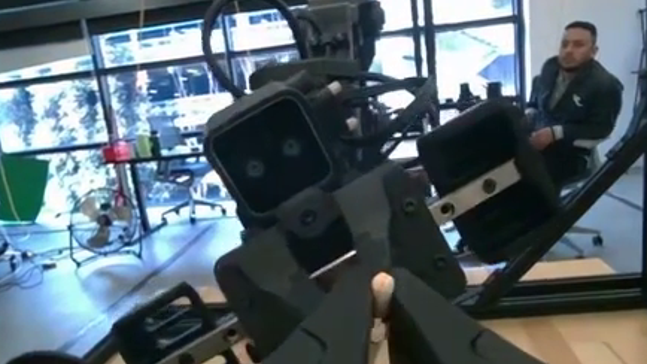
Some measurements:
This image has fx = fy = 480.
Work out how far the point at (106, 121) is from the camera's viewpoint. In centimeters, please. ~433.8 centimeters.
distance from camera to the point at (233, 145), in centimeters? ~20.9 centimeters.
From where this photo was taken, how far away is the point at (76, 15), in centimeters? ~431.2 centimeters.
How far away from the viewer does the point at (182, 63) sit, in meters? ~4.250 meters.
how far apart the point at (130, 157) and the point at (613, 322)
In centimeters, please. ~400.1 centimeters.
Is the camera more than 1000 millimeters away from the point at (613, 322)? No.
